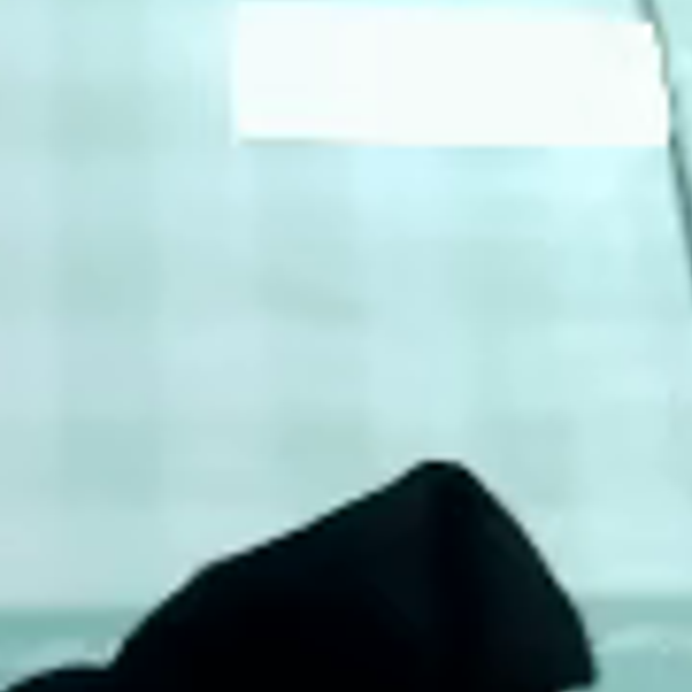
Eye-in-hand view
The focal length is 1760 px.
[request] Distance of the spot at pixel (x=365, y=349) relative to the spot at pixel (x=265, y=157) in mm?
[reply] 97 mm
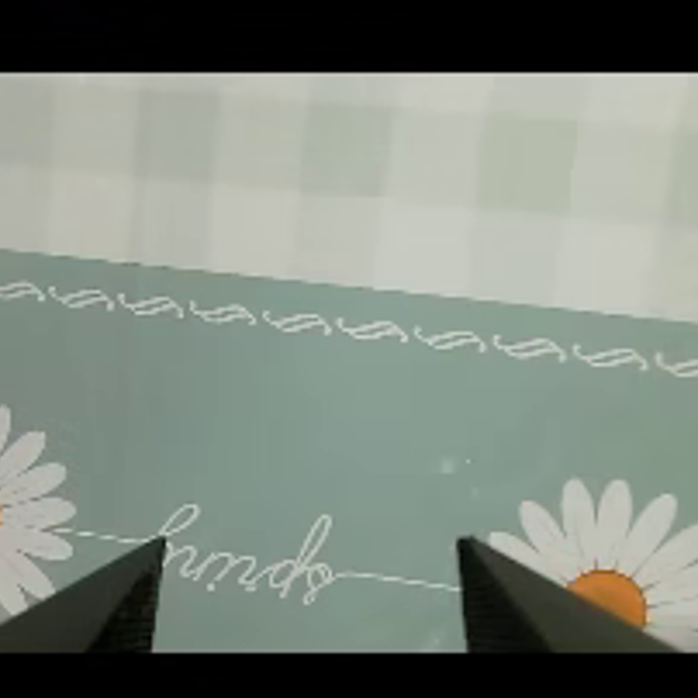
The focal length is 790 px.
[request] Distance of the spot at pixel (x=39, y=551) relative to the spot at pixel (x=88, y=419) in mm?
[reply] 74 mm
